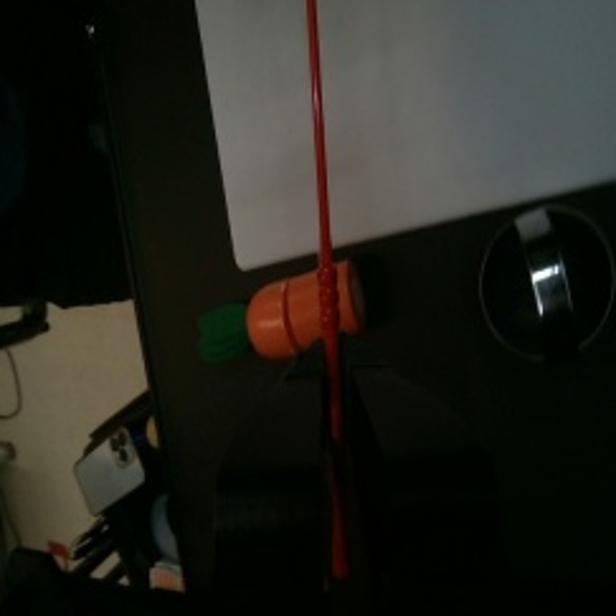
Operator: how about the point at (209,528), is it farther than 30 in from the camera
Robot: nope
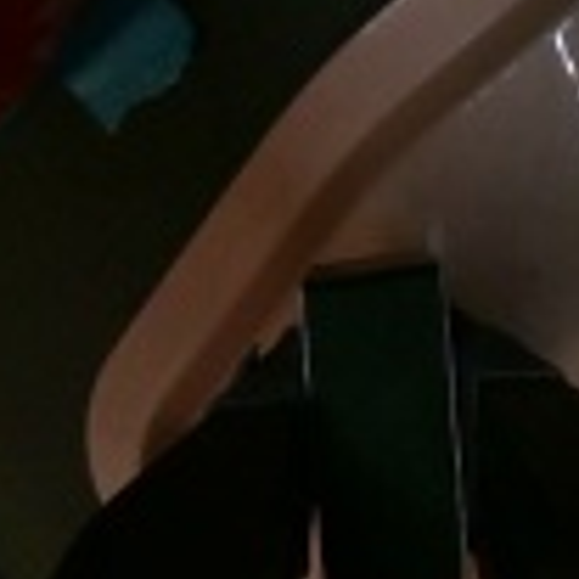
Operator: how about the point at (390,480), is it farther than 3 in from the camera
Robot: yep
